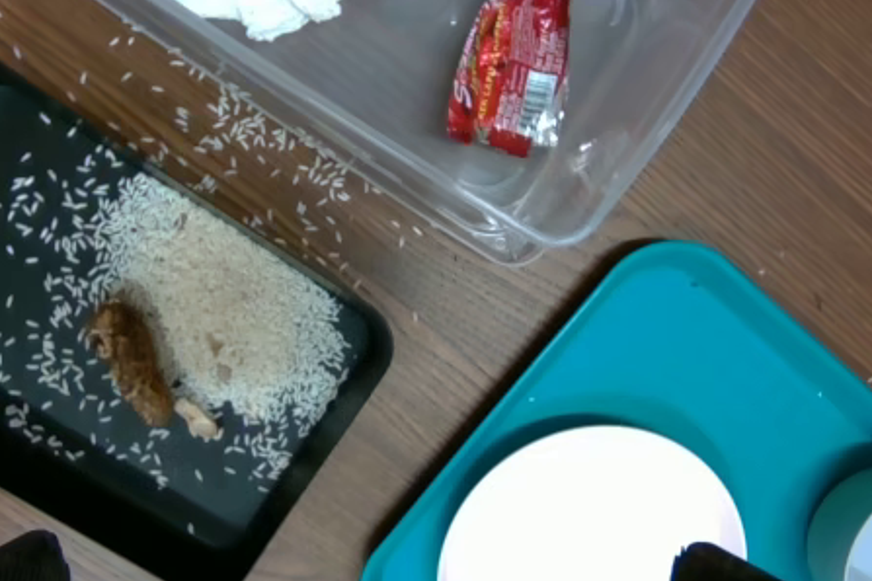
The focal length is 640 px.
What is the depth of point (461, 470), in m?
0.38
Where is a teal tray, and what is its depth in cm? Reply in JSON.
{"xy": [679, 359], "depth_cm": 37.8}
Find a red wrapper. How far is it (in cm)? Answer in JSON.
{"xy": [512, 69], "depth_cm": 32.1}
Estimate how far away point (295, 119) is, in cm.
34.5
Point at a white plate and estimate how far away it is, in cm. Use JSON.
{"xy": [576, 523], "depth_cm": 38.7}
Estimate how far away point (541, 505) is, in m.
0.38
